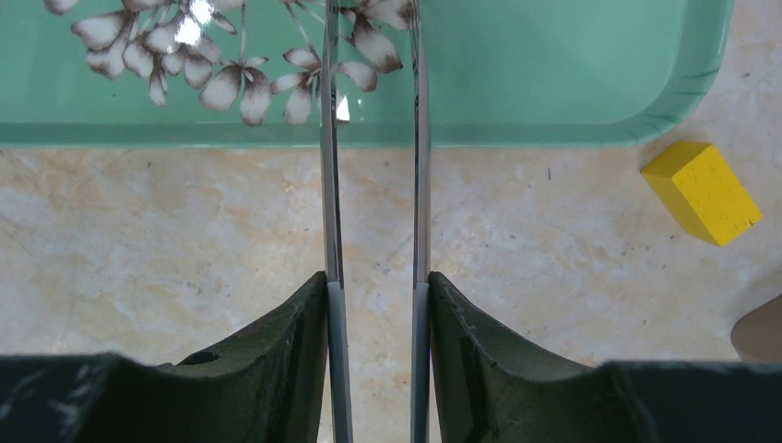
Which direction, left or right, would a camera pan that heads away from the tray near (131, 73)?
right
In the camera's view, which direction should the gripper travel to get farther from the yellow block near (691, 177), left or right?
left
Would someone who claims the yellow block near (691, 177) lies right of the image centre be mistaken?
no
